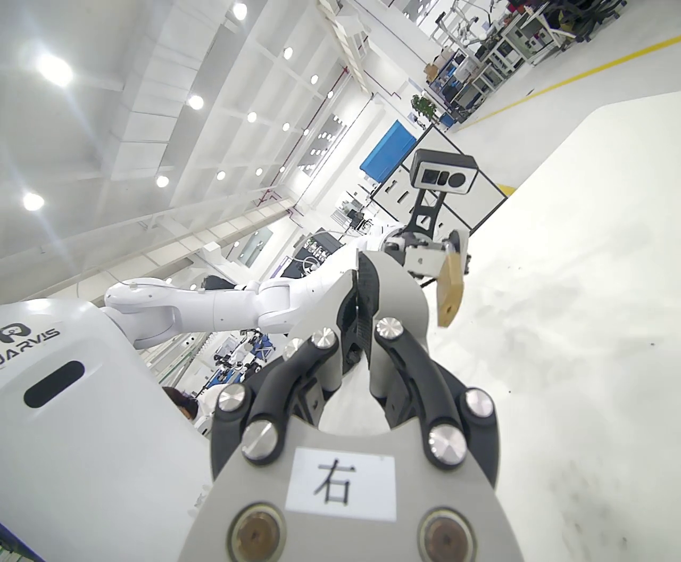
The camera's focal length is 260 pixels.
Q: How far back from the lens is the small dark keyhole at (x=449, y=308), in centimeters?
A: Somewhere near 17.2 centimeters.
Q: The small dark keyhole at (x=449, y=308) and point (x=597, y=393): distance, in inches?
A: Around 6.7 inches, point to point.
